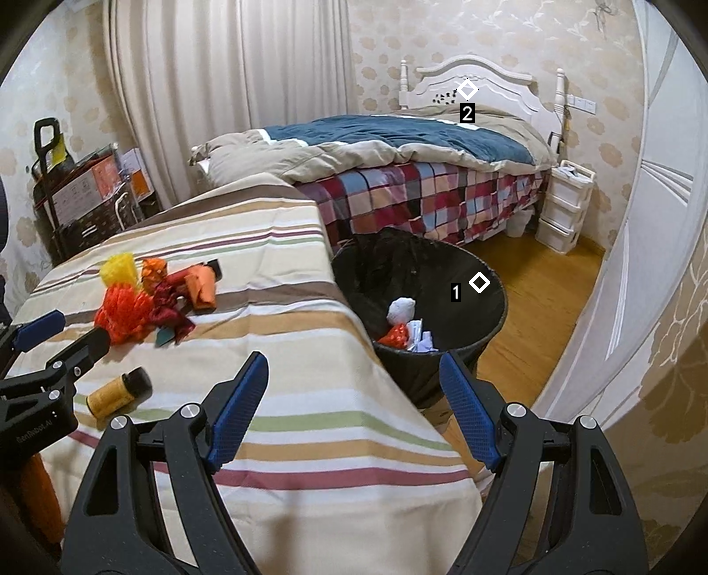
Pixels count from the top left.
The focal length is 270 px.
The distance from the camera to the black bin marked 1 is 0.41 m.
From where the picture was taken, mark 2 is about 1.66 m away.
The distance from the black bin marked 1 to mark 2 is 2.14 m.
